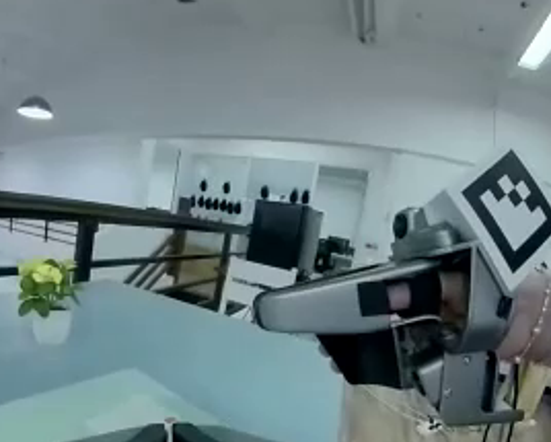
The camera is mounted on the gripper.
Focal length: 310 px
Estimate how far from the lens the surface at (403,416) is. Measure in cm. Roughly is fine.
Depth: 202 cm.
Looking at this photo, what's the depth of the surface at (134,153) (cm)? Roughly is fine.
The camera is 448 cm from the surface at (134,153).
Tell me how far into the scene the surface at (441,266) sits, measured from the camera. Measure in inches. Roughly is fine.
The depth is 7 in.
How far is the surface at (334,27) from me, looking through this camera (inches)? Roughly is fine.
Close to 148 in.
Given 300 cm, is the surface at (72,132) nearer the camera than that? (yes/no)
No
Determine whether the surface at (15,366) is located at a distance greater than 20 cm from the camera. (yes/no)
Yes
